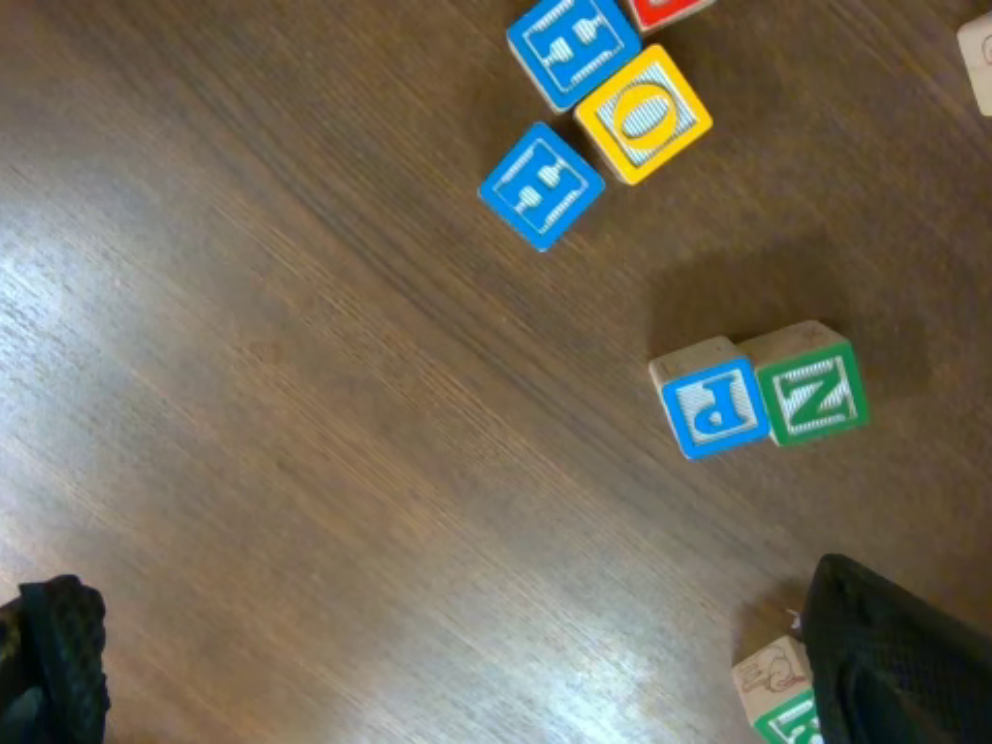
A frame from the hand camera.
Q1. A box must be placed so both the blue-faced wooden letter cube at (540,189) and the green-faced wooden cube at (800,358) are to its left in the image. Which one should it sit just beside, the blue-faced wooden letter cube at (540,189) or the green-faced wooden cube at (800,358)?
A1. the green-faced wooden cube

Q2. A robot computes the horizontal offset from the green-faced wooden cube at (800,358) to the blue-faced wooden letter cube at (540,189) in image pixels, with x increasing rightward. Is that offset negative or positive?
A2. negative

